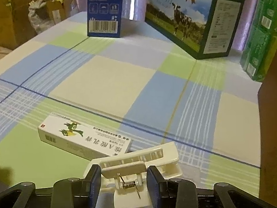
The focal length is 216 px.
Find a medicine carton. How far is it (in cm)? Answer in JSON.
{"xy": [84, 137], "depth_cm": 27.7}
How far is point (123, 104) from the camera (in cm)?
36.7
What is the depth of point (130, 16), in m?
1.446
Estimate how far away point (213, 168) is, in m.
0.284
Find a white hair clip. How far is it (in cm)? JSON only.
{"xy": [137, 164], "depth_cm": 15.0}
